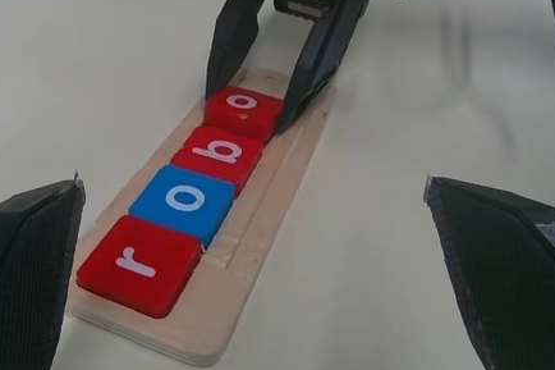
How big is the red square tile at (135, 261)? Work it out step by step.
Actual size ≈ 3.2 cm
Endpoints: (98, 246), (185, 282)
Size in pixels = √((185 - 98)² + (282 - 246)²) = 94 px
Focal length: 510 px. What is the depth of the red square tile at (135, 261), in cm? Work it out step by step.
Depth = focal length · actual size / size in pixels = 510 · 3.2 / 94 = 17.4 cm
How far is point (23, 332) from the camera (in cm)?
7.2
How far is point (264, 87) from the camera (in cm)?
26.3
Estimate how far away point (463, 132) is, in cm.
24.8
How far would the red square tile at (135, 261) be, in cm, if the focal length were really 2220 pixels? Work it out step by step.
Depth = focal length · actual size / size in pixels = 2220 · 3.2 / 94 = 75.6 cm
